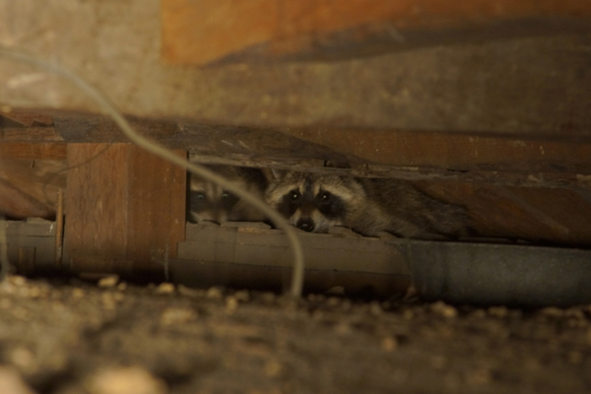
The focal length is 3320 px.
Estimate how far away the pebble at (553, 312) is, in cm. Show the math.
Edges: (540, 309), (564, 314)
Real size ≈ 2.7 cm
Apparent size = √((564 − 540)² + (314 − 309)²) = 25 px
Distance from the camera = focal length × real size ÷ apparent size = 3320 × 2.7 ÷ 25 = 358.6 cm
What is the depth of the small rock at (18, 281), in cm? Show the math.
Edges: (8, 277), (26, 283)
Real size ≈ 2.2 cm
Apparent size = √((26 − 8)² + (283 − 277)²) = 19 px
Distance from the camera = focal length × real size ÷ apparent size = 3320 × 2.2 ÷ 19 = 384.4 cm
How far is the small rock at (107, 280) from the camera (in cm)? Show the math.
Edges: (97, 284), (119, 279)
Real size ≈ 2.7 cm
Apparent size = √((119 − 97)² + (284 − 279)²) = 23 px
Distance from the camera = focal length × real size ÷ apparent size = 3320 × 2.7 ÷ 23 = 389.7 cm
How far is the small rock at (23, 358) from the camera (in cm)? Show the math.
Edges: (9, 359), (35, 359)
Real size ≈ 2.0 cm
Apparent size = 35 − 9 = 26 px
Distance from the camera = focal length × real size ÷ apparent size = 3320 × 2.0 ÷ 26 = 255.4 cm
